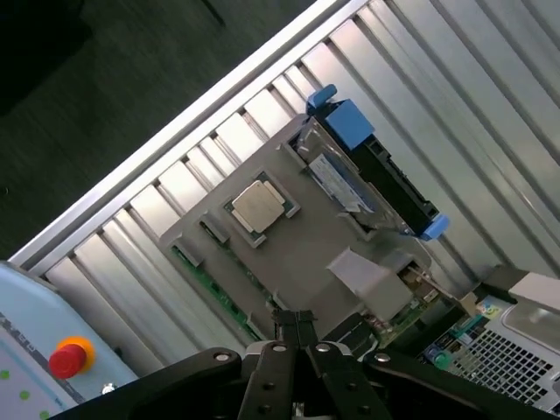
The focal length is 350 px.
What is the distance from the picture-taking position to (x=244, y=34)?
1.196m

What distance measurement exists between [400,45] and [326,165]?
204 mm

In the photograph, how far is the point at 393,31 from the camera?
0.373 meters

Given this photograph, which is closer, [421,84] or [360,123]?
[360,123]

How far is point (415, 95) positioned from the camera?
1.233 ft

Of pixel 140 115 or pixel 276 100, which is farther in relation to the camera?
pixel 140 115

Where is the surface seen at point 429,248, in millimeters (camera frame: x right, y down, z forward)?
(166, 38, 380)

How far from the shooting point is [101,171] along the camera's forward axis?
1.178 m

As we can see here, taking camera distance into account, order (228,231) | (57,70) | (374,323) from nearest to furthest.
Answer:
1. (374,323)
2. (228,231)
3. (57,70)

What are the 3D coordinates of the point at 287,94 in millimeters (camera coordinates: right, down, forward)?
(9, -129, 370)

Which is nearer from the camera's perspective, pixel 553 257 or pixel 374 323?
pixel 374 323

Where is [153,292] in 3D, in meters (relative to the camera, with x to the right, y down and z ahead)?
(-0.136, 0.085, 0.372)

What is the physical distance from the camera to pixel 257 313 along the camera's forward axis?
365 millimetres

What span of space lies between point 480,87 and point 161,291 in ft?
1.365

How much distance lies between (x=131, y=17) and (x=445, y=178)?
1245 millimetres

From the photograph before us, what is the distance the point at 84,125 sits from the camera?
117.8 centimetres

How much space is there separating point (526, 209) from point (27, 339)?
537mm

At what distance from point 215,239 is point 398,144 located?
22.1 cm

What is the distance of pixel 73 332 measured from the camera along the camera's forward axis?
32.9 centimetres

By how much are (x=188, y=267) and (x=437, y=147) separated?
29.5cm

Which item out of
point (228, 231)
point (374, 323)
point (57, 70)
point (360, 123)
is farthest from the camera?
point (57, 70)

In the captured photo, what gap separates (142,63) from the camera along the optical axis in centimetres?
118.5

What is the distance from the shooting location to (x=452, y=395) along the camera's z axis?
0.273 feet
